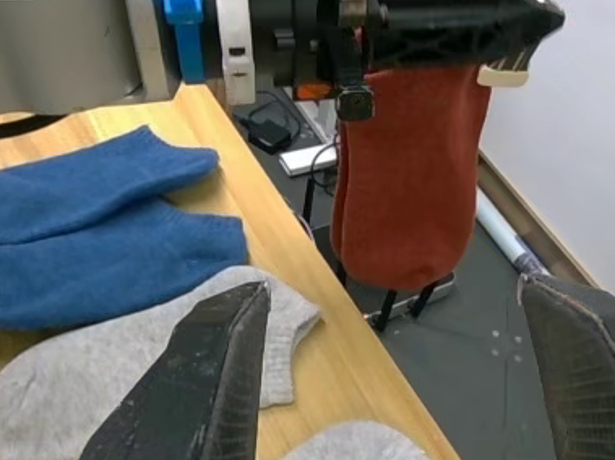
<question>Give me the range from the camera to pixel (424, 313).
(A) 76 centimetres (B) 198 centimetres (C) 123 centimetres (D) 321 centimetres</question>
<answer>C</answer>
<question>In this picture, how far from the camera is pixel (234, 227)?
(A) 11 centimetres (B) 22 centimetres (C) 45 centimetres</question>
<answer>C</answer>
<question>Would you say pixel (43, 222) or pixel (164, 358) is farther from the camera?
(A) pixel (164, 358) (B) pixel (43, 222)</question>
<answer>B</answer>
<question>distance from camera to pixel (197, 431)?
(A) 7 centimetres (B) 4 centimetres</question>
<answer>A</answer>
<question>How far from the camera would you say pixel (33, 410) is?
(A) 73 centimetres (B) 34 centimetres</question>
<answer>B</answer>
